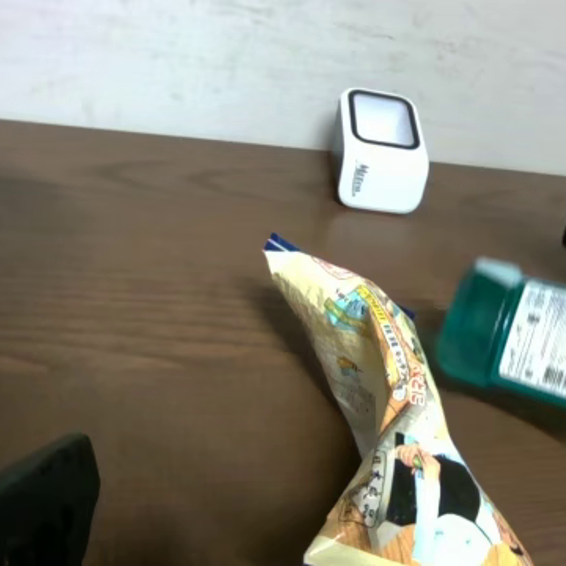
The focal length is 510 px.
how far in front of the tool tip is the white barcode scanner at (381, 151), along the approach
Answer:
Approximately 0.43 metres
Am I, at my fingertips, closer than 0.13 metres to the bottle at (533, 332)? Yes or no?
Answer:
No
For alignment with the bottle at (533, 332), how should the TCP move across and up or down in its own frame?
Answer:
Right by 0.11 metres / down by 0.08 metres
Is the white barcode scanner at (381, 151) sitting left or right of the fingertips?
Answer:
Right
